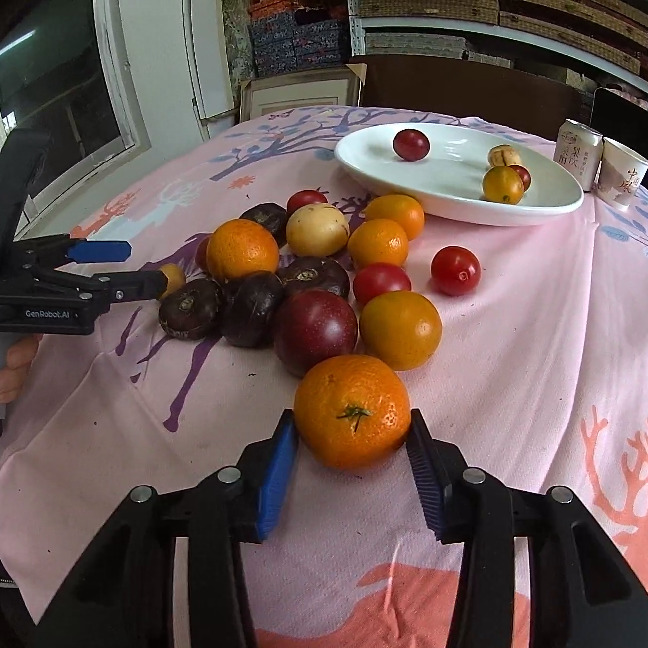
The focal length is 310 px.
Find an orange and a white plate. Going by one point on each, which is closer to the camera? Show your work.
Orange: at (352, 417), depth ≈ 9.6 cm
White plate: at (446, 181), depth ≈ 26.4 cm
Comparison: 9.6 < 26.4
Closer to the camera: orange
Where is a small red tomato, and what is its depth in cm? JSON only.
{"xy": [454, 266], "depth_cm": 16.1}
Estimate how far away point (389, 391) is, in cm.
10.3
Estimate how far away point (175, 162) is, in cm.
39.9
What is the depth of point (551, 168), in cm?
25.6
